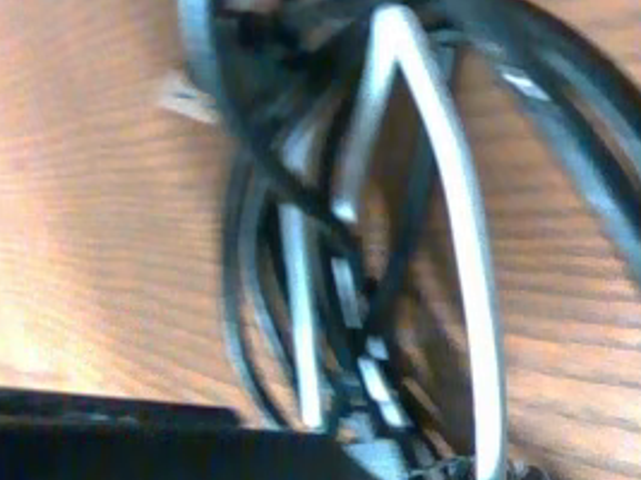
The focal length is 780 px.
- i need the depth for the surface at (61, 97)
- 31.0 centimetres
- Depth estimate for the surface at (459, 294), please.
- 14.6 centimetres
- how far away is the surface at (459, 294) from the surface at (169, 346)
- 15.8 centimetres
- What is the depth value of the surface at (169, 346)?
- 28.2 centimetres
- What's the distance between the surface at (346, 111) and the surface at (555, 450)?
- 7.5 centimetres
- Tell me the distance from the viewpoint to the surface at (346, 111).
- 15.3 centimetres
